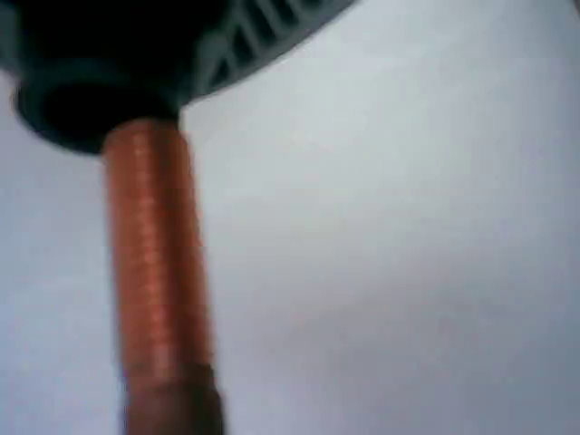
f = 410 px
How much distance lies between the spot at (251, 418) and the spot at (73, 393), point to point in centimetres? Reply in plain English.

The 3D distance between the spot at (251, 418) and the spot at (73, 393) comes to 8.8 centimeters.

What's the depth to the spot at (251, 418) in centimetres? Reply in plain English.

Measured from the camera, the spot at (251, 418) is 19.8 centimeters away.

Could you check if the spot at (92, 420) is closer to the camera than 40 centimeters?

Yes

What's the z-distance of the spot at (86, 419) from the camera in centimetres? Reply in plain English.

The range from the camera to the spot at (86, 419) is 19.3 centimeters.

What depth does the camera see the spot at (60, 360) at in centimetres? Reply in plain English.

From the viewpoint of this photo, the spot at (60, 360) is 20.9 centimeters away.

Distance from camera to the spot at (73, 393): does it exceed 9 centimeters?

Yes

